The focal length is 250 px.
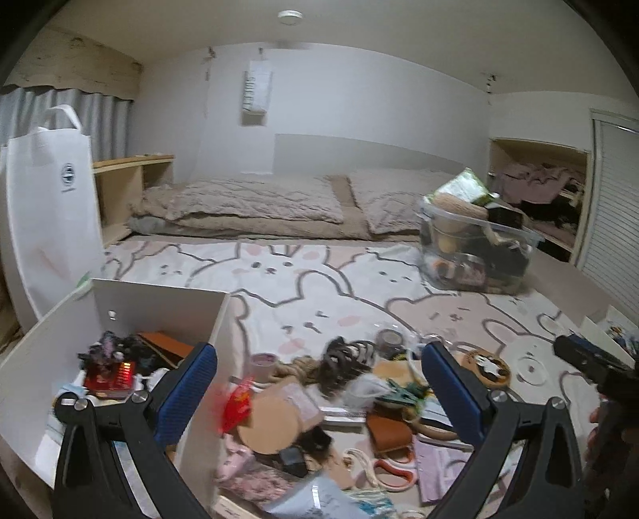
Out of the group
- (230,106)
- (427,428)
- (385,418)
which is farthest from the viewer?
(230,106)

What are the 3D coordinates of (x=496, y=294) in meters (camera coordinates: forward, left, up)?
(0.565, -0.514, -0.059)

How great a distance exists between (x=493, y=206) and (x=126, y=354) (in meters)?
0.838

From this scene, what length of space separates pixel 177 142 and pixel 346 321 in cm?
126.1

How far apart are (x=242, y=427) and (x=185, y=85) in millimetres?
1475

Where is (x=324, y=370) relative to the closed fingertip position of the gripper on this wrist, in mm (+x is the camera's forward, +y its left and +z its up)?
(165, -9, -88)

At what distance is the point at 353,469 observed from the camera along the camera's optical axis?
19.8 centimetres

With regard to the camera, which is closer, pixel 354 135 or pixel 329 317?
pixel 329 317

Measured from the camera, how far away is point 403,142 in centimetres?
117.4

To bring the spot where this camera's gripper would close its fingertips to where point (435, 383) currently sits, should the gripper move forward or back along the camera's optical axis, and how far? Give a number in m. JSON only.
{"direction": "back", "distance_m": 0.040}

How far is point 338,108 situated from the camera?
105.9cm

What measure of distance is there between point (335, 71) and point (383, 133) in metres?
0.437

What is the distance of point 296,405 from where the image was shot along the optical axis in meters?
0.247

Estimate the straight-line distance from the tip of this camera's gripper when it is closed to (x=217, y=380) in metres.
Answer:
0.158

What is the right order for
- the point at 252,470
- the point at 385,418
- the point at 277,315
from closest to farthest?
the point at 252,470 → the point at 385,418 → the point at 277,315

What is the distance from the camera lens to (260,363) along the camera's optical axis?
305 millimetres

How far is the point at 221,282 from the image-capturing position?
0.548 meters

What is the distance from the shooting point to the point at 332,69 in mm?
947

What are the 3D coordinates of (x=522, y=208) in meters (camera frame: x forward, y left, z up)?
(1.046, -1.231, 0.393)

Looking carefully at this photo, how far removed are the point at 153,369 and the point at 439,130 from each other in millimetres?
1634

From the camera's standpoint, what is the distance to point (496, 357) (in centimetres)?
32.1

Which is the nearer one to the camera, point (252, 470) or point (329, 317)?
point (252, 470)

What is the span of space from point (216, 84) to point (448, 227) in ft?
4.155

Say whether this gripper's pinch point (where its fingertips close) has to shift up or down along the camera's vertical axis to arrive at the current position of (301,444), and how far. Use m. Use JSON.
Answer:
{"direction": "down", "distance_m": 0.135}

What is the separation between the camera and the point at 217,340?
23.5 cm

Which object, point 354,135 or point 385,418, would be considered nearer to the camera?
point 385,418

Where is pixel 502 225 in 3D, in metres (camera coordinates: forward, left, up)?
(0.474, -0.461, 0.119)
